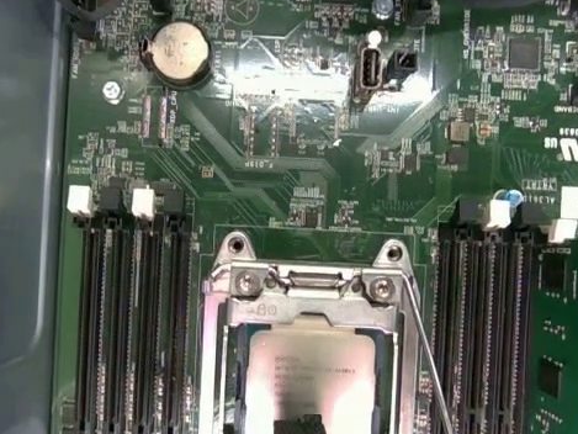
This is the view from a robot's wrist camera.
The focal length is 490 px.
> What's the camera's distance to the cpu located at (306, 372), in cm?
around 16.3 centimetres
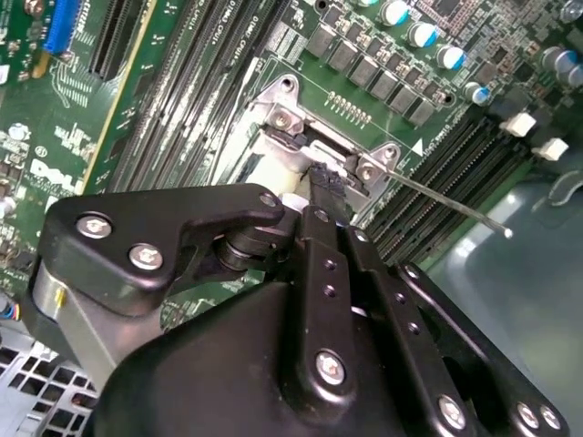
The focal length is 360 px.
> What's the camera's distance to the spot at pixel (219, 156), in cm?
around 16.7 centimetres
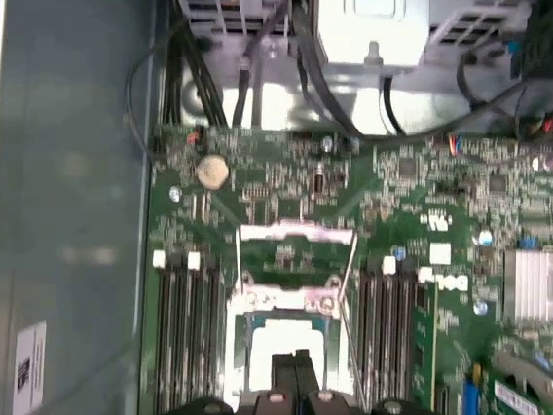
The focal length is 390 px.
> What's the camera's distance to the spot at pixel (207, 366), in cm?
around 23.6 centimetres
